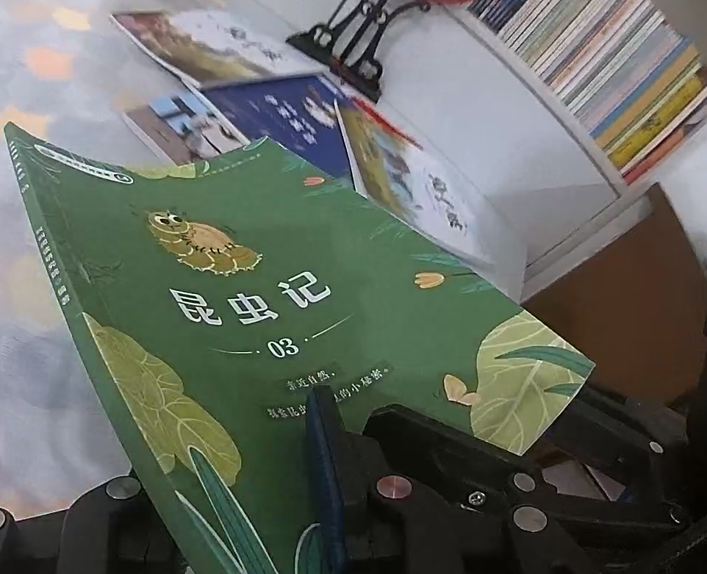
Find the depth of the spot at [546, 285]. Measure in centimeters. About 68.3 cm
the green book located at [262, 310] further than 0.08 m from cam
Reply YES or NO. YES
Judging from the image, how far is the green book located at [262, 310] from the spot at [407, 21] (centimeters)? About 54.5 cm
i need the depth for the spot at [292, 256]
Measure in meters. About 0.190 m
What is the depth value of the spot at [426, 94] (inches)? About 23.5 in
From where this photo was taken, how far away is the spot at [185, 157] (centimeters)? About 31.5 cm
